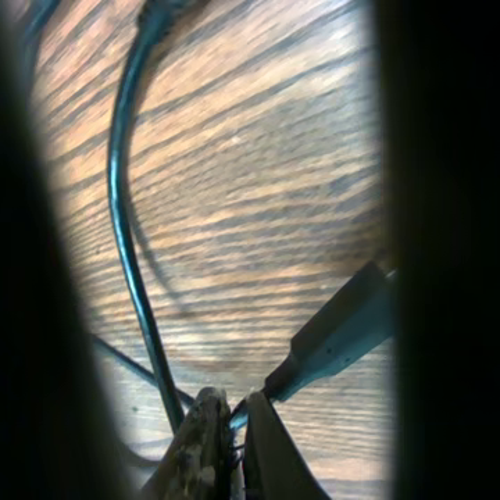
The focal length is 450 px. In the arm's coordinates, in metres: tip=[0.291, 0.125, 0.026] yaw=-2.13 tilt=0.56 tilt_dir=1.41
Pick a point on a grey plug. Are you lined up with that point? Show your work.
Grey plug: pixel (343, 334)
Going straight down, the gripper lands at: (311, 308)
Offset right in the picture ≈ 0.010 m
Offset up in the picture ≈ 0.001 m
Picture right, in the arm's axes = (cos(yaw), sin(yaw)) = (cos(-2.13), sin(-2.13)) = (-0.531, -0.848)
Picture up, in the arm's axes = (-sin(yaw), cos(yaw)) = (0.848, -0.531)
Move = offset right × picture right + offset up × picture up = 0.010 × (-0.531, -0.848) + 0.001 × (0.848, -0.531) = (-0.004, -0.009) m
Goal = tip + move = (0.291, 0.125) + (-0.004, -0.009) = (0.287, 0.116) m
Length of the move = √((-0.004)² + (-0.009)²) = 0.010 m
Lined up (within 0.02 m)? 0.010 < 0.02, so yes
